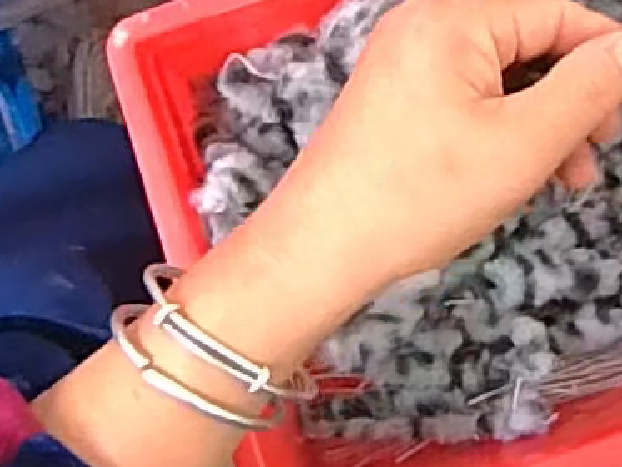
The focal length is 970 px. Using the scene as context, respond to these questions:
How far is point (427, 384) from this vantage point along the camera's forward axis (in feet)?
1.501

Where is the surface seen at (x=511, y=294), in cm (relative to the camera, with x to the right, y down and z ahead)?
(9.2, 2.8, 43.6)

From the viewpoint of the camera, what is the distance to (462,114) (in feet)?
0.909

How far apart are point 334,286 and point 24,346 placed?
150 millimetres

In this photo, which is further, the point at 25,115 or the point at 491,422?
the point at 25,115

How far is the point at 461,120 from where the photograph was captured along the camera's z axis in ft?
0.907

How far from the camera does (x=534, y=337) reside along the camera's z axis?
0.440 meters

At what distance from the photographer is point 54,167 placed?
631 mm

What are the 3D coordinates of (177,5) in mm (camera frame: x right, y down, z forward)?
(-57, -98, 421)

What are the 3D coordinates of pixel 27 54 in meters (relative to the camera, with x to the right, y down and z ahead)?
(-0.229, -0.147, 0.810)

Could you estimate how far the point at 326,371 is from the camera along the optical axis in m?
0.441

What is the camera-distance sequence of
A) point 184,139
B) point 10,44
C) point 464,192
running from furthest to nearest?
point 10,44
point 184,139
point 464,192

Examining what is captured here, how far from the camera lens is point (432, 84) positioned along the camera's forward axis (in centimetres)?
27.6

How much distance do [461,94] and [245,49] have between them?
201 mm

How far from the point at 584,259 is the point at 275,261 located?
0.700 feet

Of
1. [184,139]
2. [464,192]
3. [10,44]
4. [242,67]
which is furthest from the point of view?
[10,44]

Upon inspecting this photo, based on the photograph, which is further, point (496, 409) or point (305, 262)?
point (496, 409)

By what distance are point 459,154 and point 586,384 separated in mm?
227

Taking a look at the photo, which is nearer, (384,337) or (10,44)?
(384,337)

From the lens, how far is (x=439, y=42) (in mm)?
277

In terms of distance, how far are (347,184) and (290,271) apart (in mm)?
30

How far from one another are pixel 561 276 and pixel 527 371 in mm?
47

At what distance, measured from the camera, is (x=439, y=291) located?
1.449 ft
